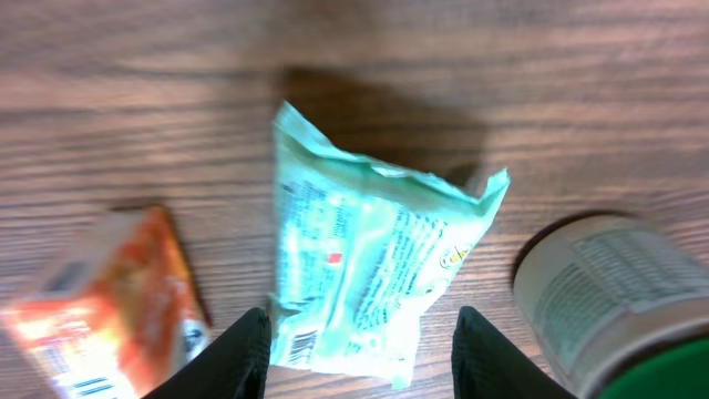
Q: Considering only straight-line distance, is the teal packet at (382, 228) within 64 mm of the gripper's fingertips?
A: Yes
Q: The orange packet at (104, 320) is the target. Which way does the teal packet at (382, 228) have to move in the image to reach it, right or left?
A: left
Q: Which way in the image, up or down, should the robot move the teal packet at (382, 228) to put it at the orange packet at (104, 320)?
A: down
